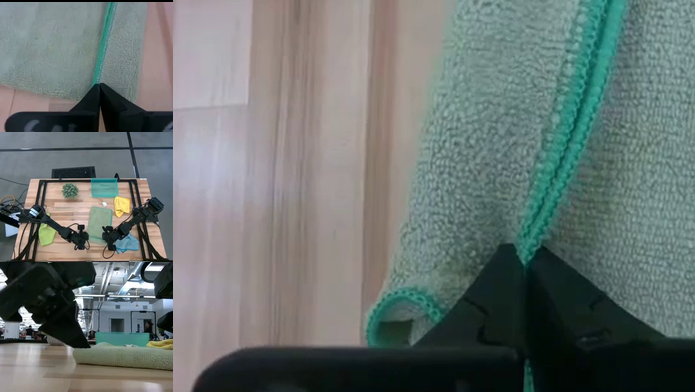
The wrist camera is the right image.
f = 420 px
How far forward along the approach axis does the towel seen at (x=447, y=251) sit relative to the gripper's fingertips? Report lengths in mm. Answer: 5
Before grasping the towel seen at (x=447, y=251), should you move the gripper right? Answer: No
